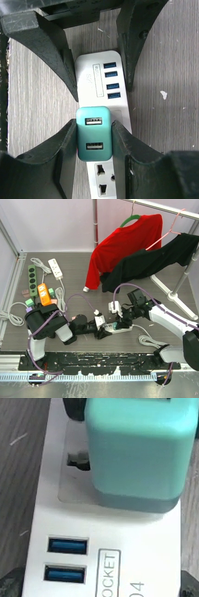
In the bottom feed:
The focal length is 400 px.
The 3D distance between the surface at column 74, row 404 and the surface at column 128, row 504 comes to 35 mm.
From the camera's viewpoint, the farther of the plug @ column 142, row 420 and the surface at column 128, row 504 is the surface at column 128, row 504.
Judging by eye, the surface at column 135, row 410 is 89 mm from the camera.
